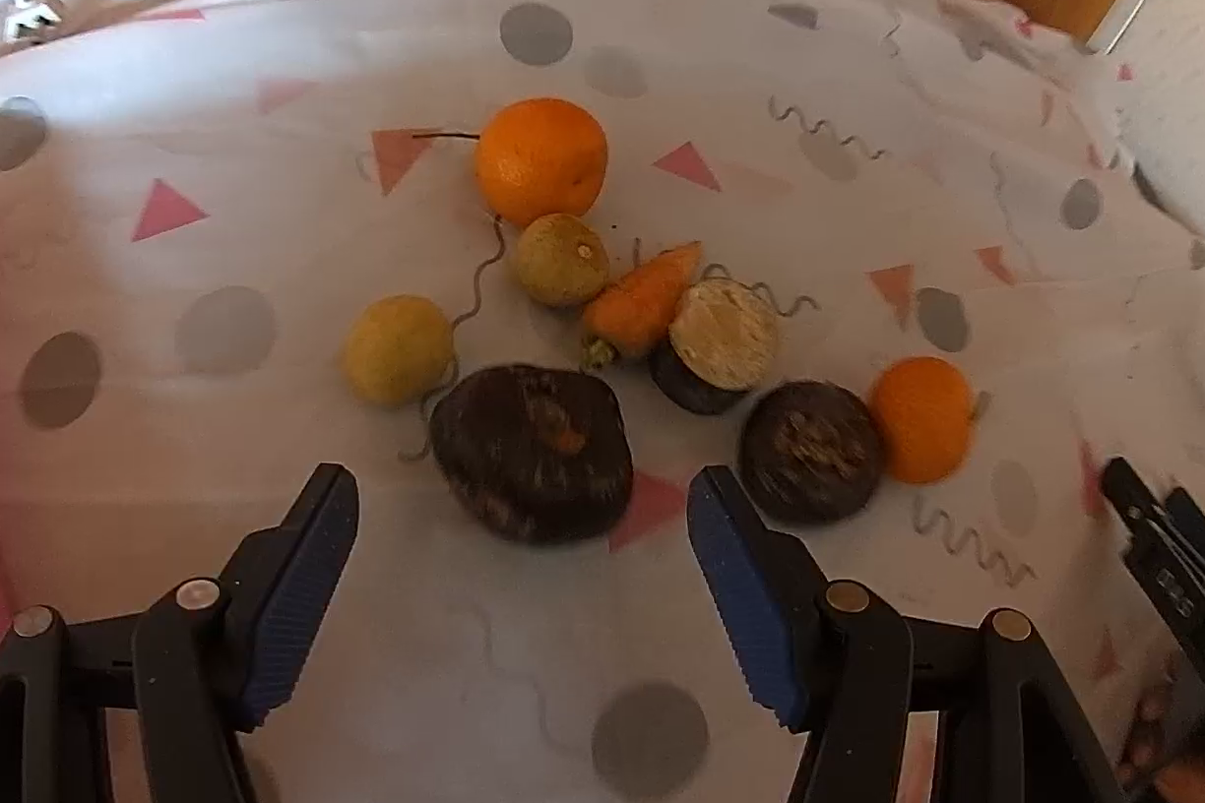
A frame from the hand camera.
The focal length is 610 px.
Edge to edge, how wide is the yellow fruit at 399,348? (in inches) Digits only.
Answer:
1.1
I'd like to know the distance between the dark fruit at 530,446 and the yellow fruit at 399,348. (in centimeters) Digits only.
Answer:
4.0
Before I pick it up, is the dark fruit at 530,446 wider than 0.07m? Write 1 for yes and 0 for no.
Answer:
0
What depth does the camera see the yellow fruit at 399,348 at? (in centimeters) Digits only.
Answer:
14.1
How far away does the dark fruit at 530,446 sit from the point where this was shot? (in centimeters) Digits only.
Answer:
12.4
